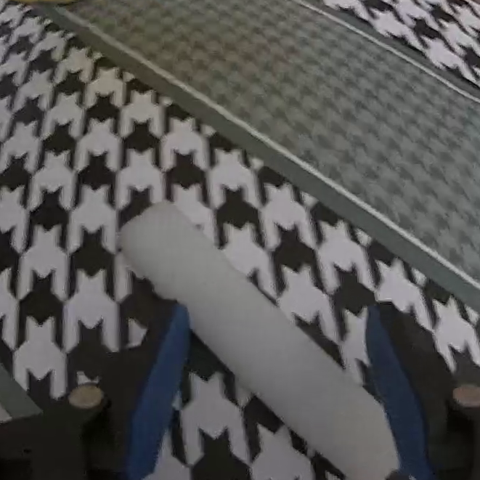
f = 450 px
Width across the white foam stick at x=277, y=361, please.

roughly 0.8 inches

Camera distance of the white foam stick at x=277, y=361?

roughly 4.4 inches

